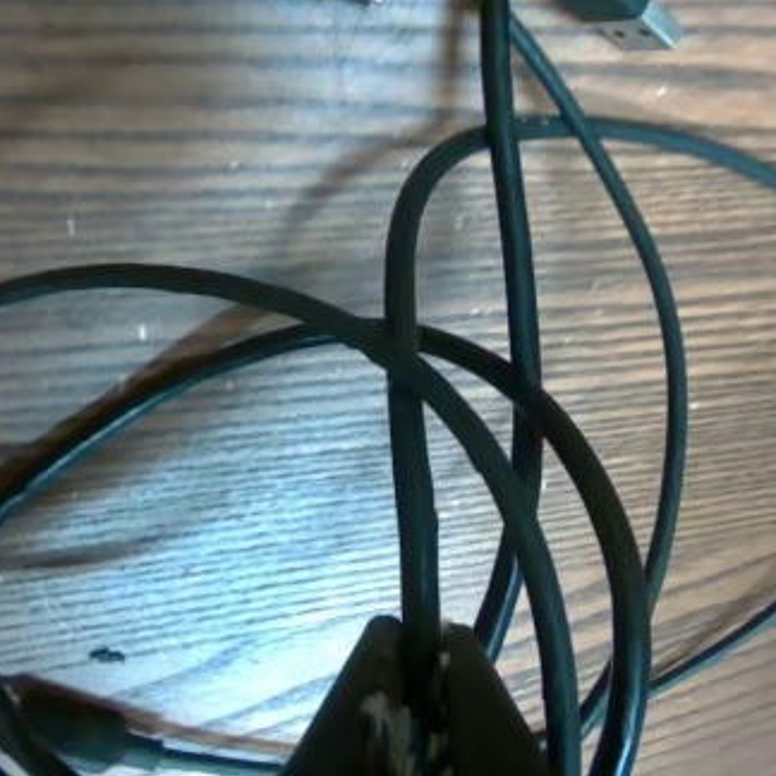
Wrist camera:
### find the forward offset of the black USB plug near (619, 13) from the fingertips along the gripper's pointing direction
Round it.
~8 centimetres

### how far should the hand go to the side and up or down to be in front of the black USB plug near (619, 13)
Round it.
3 centimetres right; 7 centimetres up

